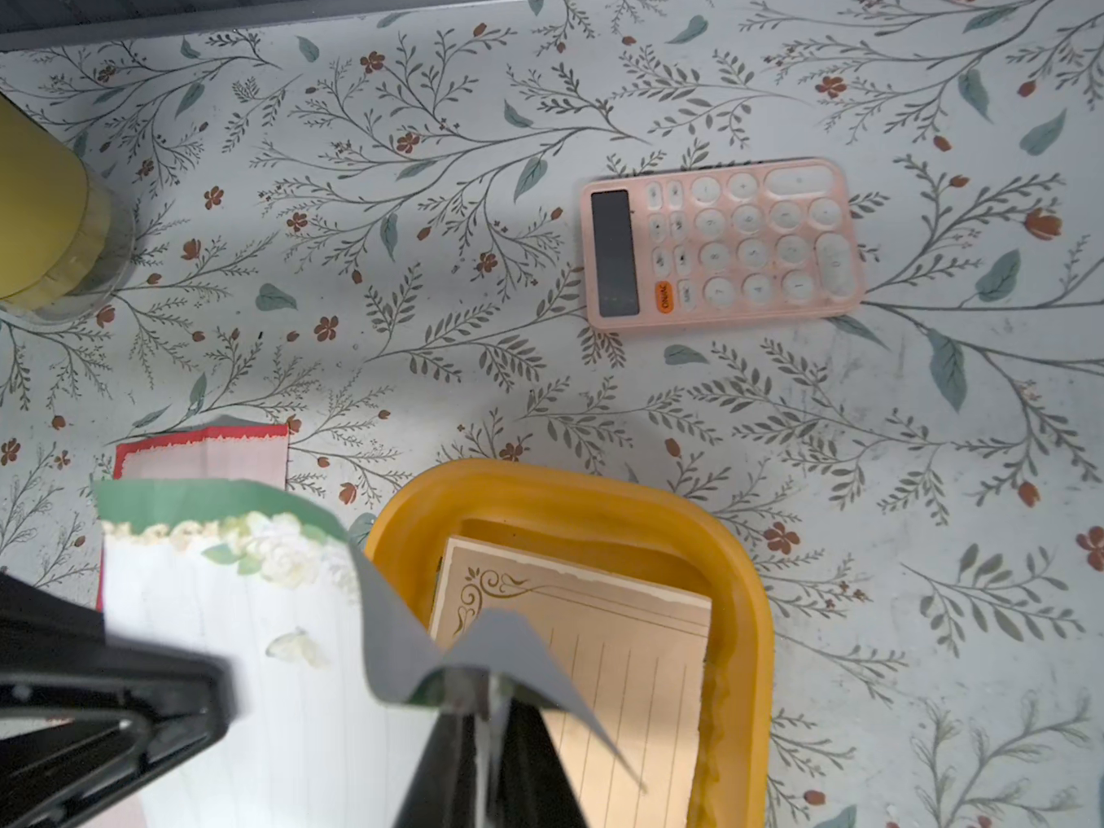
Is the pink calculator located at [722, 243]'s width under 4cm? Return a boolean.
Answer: False
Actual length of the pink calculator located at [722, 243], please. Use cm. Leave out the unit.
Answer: 14.3
